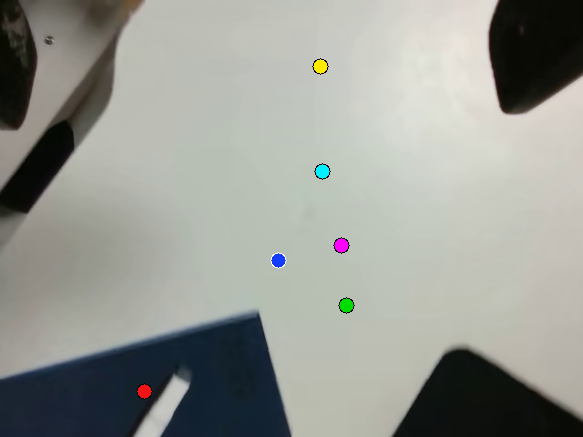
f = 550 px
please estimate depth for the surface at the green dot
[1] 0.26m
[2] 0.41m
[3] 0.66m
[2] 0.41m
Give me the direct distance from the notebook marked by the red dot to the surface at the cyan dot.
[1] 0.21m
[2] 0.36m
[1] 0.21m
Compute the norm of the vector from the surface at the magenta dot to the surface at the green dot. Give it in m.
0.05m
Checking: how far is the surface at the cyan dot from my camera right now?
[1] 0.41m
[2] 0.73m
[1] 0.41m
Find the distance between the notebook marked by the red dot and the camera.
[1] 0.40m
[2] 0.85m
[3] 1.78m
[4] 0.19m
[1] 0.40m
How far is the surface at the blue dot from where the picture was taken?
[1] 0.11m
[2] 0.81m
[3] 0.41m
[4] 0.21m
[3] 0.41m
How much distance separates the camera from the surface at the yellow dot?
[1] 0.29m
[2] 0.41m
[2] 0.41m
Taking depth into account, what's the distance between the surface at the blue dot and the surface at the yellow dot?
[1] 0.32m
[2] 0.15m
[2] 0.15m
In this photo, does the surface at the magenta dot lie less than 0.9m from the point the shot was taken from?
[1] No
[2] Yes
[2] Yes
